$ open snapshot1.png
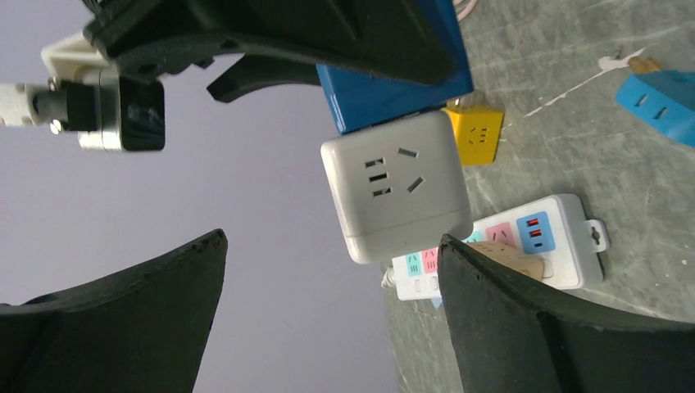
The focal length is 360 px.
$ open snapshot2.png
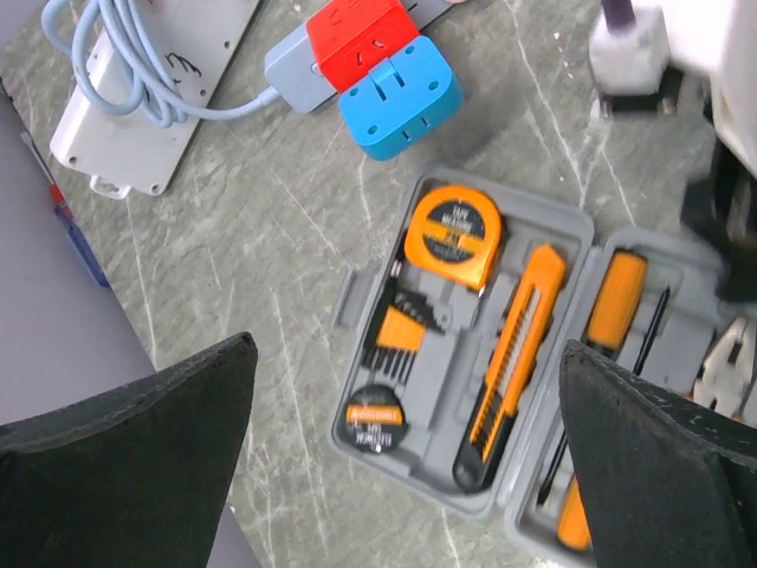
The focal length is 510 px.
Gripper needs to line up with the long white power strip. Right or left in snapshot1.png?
Right

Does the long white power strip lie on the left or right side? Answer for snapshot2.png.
Left

